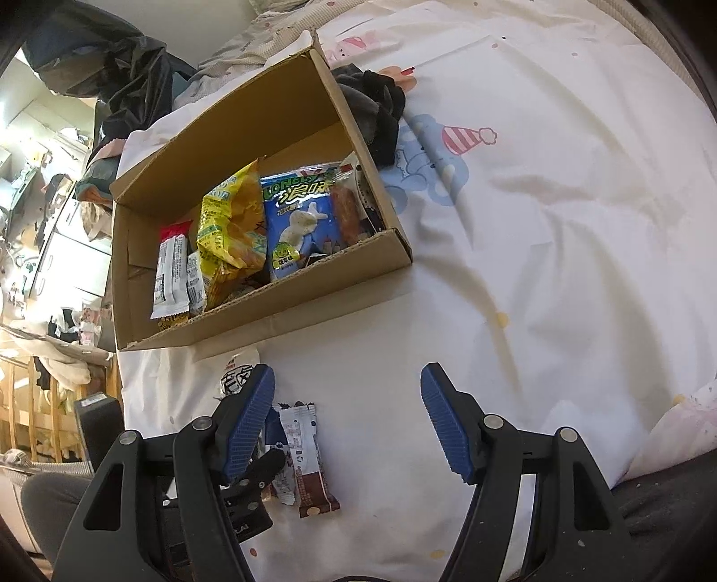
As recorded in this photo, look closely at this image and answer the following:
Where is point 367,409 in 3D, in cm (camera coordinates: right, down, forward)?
(1.5, 8.0, 18.7)

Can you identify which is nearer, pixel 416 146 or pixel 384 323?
pixel 384 323

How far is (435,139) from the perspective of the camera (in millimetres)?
220

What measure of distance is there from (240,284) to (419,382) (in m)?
0.144

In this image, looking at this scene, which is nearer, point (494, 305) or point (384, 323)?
point (494, 305)

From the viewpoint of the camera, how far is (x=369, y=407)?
0.612 ft

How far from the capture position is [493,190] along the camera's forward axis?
0.615ft

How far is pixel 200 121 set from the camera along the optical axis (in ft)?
0.624

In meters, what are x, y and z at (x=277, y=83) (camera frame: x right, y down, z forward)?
(-0.061, -0.187, 0.181)

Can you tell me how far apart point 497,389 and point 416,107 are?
28.5 centimetres

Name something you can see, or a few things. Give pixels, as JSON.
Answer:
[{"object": "cardboard box", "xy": [251, 314]}]

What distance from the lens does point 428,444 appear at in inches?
6.34

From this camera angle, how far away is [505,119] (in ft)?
0.621

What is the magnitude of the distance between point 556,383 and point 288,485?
0.684ft

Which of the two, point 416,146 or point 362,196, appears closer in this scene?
point 362,196

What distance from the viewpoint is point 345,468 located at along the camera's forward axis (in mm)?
178

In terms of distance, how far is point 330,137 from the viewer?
0.830ft

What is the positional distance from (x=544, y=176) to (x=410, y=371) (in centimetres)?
19.3
